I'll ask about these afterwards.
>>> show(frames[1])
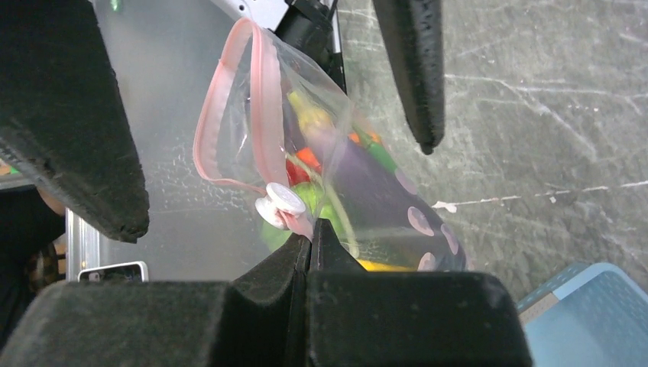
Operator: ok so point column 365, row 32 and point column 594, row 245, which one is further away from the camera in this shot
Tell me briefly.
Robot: Point column 365, row 32, by depth.
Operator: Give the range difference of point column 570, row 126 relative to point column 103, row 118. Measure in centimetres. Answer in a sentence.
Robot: It's 34.7 cm farther away.
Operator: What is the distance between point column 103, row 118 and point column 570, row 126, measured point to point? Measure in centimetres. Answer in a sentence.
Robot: My estimate is 51.2 cm.
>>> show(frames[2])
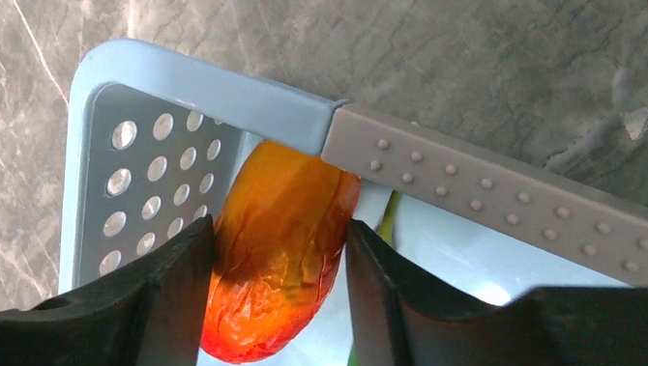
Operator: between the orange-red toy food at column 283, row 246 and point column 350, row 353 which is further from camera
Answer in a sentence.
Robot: Point column 350, row 353, it's more distant.
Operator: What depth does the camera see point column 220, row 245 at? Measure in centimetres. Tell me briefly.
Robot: 13.0 cm, roughly.
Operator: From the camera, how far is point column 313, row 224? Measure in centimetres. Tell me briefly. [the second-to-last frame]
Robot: Roughly 12.7 cm from the viewpoint.
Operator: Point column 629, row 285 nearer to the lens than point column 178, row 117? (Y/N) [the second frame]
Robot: Y
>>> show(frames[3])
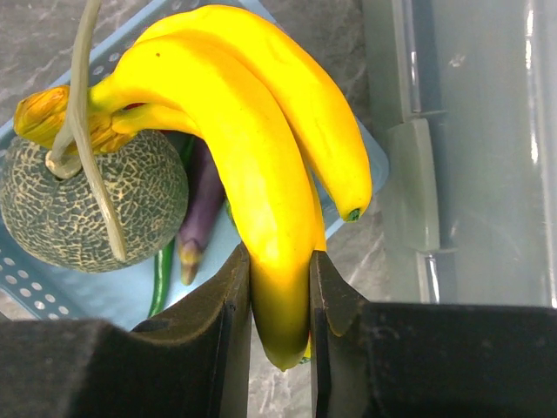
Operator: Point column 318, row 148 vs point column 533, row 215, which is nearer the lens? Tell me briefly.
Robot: Point column 318, row 148, I think.
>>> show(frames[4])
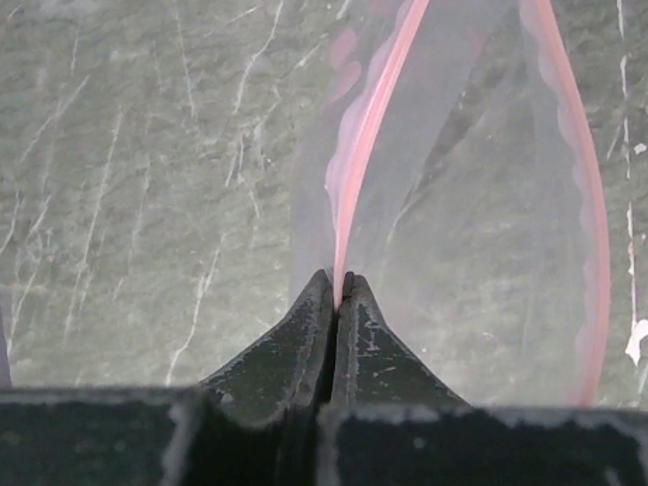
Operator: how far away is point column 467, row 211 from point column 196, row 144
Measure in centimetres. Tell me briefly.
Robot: Around 21.1 cm, point to point.
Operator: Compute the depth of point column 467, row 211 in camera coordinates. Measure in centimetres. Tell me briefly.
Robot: Estimated at 43.1 cm.
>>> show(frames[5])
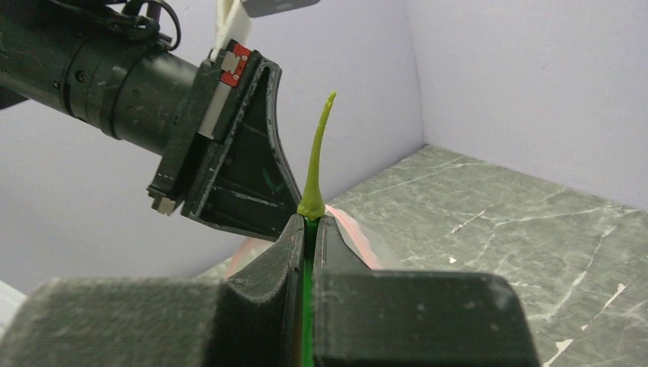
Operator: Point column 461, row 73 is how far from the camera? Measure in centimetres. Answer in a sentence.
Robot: Point column 461, row 73 sits about 69.6 cm away.
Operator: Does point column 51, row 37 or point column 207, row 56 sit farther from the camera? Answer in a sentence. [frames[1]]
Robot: Point column 207, row 56 is further away.
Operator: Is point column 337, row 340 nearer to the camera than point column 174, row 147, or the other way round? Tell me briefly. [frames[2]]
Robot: Point column 174, row 147, it seems.
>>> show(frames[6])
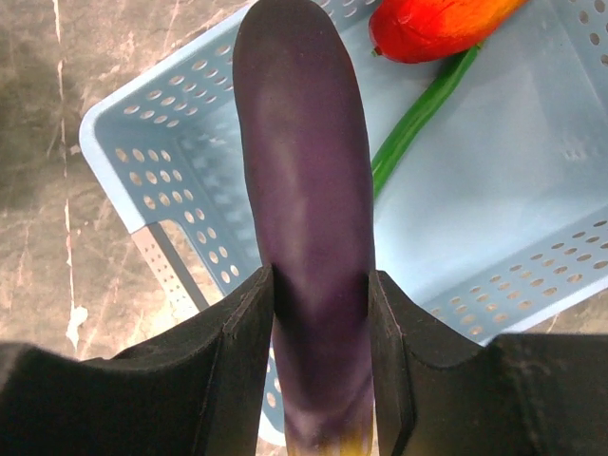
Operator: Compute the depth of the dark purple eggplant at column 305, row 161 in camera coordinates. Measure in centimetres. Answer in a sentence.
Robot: It's roughly 14.3 cm from the lens.
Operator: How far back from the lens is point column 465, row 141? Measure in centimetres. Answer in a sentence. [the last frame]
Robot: I'd estimate 27.1 cm.
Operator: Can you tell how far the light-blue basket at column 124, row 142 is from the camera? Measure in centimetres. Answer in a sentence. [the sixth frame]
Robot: It's about 23.9 cm away.
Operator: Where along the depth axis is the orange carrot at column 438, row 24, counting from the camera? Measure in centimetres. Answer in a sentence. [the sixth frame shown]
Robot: It's roughly 22.1 cm from the lens.
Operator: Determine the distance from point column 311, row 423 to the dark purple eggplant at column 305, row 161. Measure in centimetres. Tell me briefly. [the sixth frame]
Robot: Around 9.3 cm.
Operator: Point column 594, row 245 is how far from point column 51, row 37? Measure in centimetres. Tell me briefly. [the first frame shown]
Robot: roughly 53.0 cm
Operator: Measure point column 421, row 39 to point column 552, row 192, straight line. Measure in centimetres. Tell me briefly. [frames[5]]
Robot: Roughly 42.6 cm in a straight line.
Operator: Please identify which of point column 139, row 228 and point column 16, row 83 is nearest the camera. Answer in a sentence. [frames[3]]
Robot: The nearer one is point column 139, row 228.
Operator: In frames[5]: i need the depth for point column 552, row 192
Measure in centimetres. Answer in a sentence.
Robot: Point column 552, row 192 sits about 59.4 cm away.
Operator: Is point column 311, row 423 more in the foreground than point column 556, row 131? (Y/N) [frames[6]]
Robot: Y
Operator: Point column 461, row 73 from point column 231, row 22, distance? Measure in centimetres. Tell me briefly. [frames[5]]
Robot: Looks like 64.8 cm.
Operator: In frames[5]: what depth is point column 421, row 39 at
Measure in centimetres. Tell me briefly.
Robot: Roughly 75.4 cm from the viewpoint.
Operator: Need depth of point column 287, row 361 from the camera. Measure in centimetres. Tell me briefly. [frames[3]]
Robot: 13.9 cm.
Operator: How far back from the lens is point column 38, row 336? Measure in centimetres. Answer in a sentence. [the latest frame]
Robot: Point column 38, row 336 sits about 34.0 cm away.
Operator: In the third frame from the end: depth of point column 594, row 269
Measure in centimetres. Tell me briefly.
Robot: Estimated at 41.6 cm.
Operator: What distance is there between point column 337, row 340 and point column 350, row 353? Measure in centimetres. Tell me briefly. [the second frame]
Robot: Estimated: 0.8 cm.
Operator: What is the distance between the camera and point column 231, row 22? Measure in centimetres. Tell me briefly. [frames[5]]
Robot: Estimated at 15.7 cm.
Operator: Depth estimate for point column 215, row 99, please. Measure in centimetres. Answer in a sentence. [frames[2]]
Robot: I'd estimate 8.5 cm.
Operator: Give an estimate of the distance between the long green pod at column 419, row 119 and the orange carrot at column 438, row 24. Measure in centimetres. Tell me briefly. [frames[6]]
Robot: Straight line: 5.9 cm.
